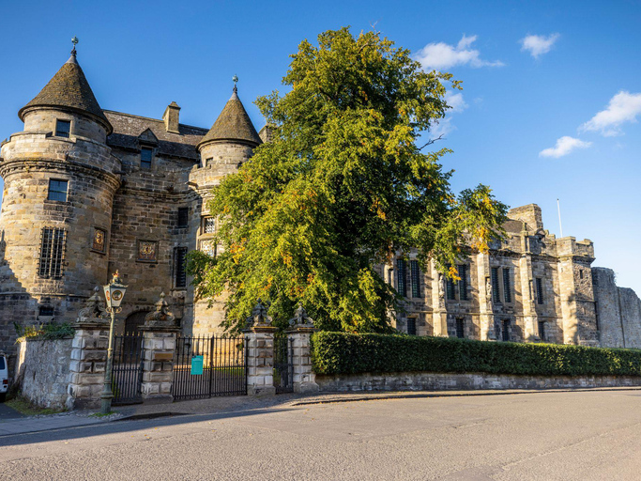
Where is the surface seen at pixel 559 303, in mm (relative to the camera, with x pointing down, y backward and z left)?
(5561, -44324, -21024)

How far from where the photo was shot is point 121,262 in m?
28.8

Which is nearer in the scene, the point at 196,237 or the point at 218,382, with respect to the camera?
the point at 218,382

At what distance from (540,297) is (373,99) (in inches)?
1176

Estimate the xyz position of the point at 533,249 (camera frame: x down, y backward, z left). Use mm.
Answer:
(770, -43752, -18466)

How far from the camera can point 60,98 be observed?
85.4 ft

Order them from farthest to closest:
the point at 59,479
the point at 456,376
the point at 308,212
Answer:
the point at 456,376, the point at 308,212, the point at 59,479

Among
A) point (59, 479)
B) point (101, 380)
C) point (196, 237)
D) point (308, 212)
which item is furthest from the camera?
point (196, 237)

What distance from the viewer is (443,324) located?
3683 centimetres

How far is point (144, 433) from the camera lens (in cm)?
932

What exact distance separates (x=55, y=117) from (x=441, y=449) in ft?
83.5

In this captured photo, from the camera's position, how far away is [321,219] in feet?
62.2

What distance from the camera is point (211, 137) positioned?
95.5 feet

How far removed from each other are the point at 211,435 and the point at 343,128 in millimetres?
12861

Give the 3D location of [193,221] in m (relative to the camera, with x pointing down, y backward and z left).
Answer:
(-1.11, -29.20, 7.28)

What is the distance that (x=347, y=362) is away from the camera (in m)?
17.7

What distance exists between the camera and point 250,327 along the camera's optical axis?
16.1 meters

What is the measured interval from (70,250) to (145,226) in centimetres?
516

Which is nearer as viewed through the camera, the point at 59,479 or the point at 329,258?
the point at 59,479

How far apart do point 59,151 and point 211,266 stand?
36.2ft

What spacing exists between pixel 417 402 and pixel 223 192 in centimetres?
1077

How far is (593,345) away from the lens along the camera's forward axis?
143ft

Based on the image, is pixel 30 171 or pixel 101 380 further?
pixel 30 171
